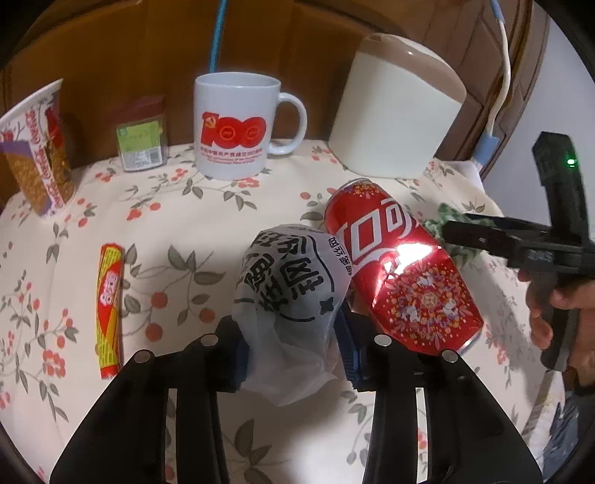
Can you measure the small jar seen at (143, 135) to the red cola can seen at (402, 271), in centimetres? ~25.2cm
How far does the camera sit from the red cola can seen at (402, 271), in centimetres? ~13.0cm
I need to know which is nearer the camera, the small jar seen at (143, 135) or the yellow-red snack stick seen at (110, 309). the yellow-red snack stick
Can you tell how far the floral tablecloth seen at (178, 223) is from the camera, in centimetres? ~16.9cm
